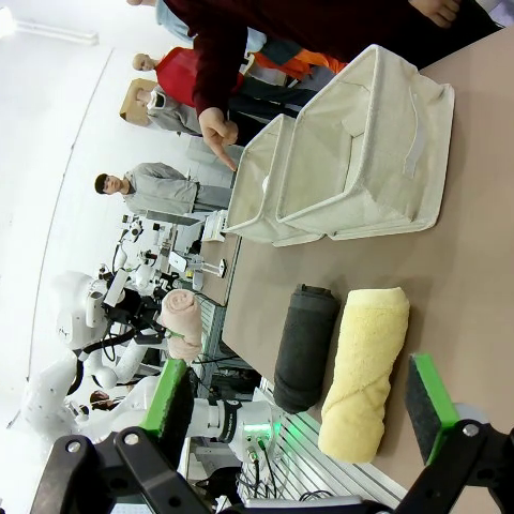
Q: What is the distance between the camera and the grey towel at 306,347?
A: About 59.5 centimetres from the camera.
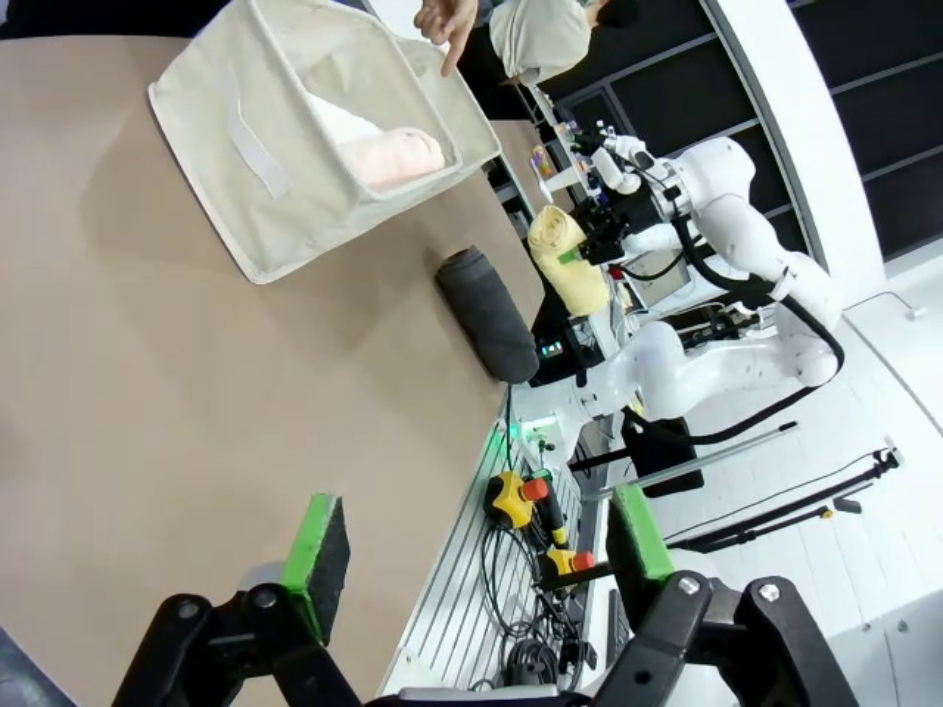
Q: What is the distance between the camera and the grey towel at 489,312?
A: About 72.7 centimetres from the camera.
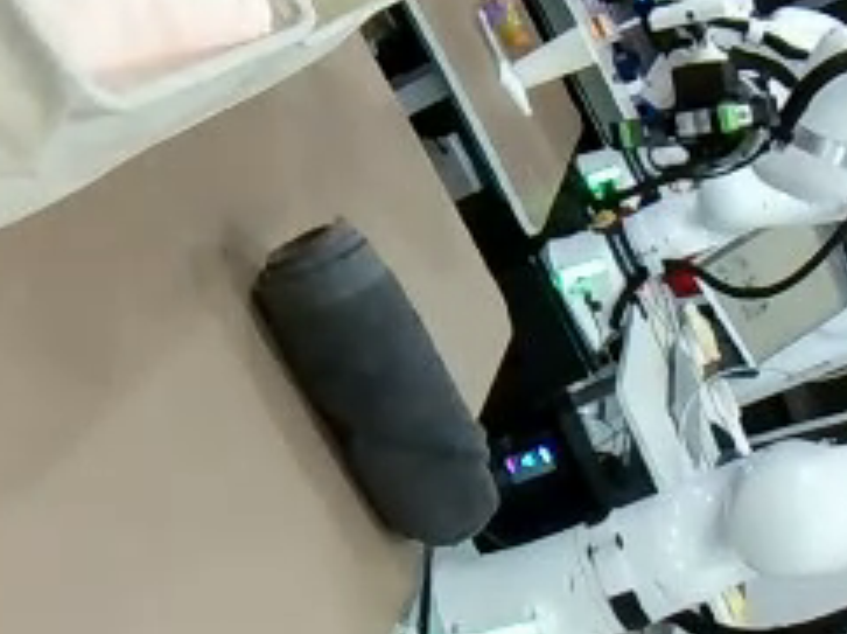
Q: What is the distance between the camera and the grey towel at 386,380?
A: About 72.8 centimetres from the camera.
